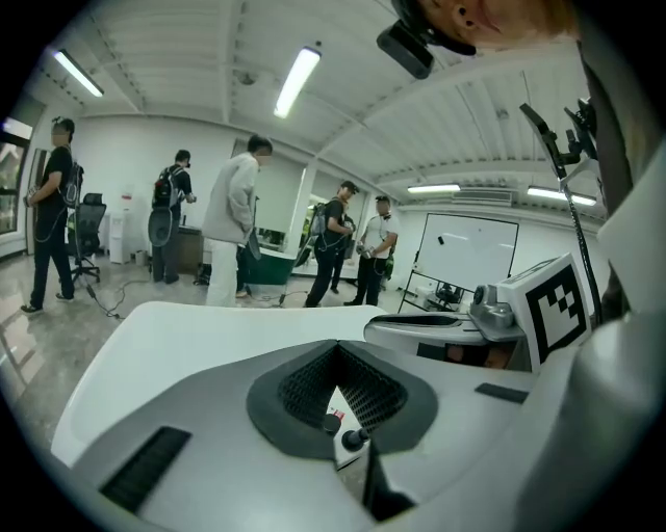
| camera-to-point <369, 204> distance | 4.2 m |
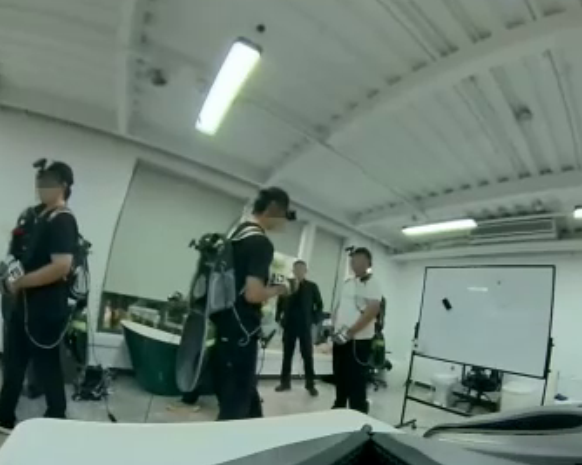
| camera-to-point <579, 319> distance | 2.1 m |
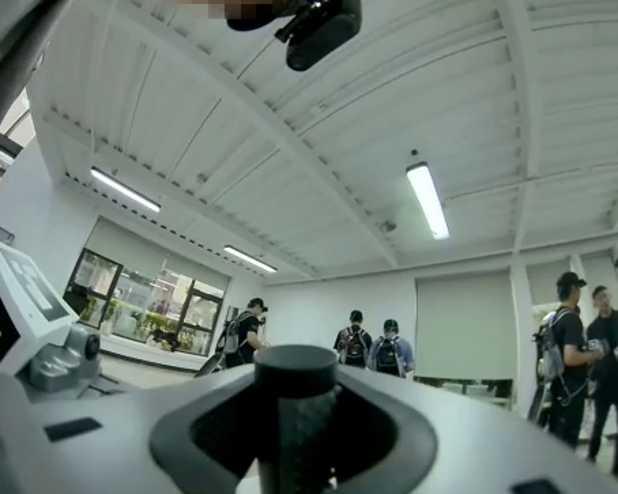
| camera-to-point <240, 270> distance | 5.1 m |
